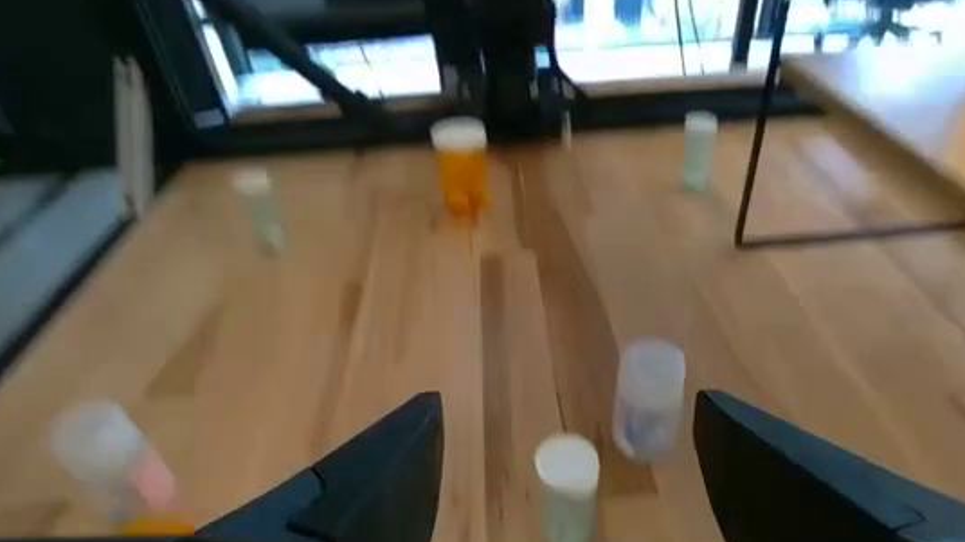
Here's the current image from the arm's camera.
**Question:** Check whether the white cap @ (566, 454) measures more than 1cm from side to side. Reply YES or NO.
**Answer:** YES

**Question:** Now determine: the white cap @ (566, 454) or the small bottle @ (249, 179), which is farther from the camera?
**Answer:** the small bottle

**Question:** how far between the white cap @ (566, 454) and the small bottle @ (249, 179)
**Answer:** 35.7cm

